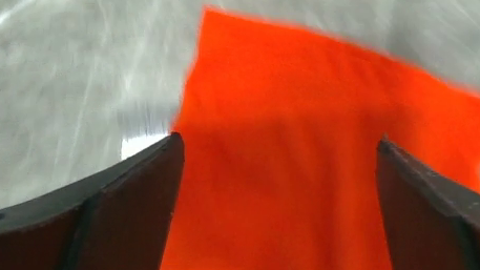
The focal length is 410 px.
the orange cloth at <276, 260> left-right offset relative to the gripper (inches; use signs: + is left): 0.1
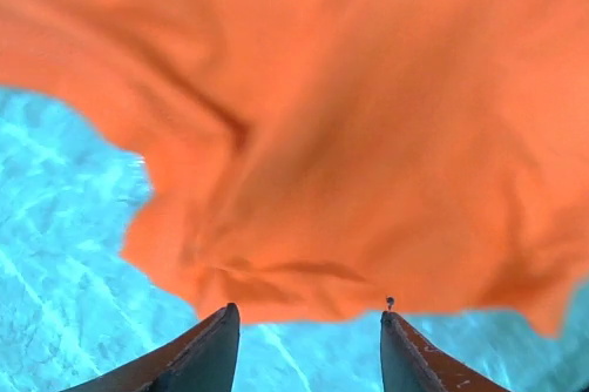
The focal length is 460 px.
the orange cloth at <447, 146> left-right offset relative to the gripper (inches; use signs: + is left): -2.5
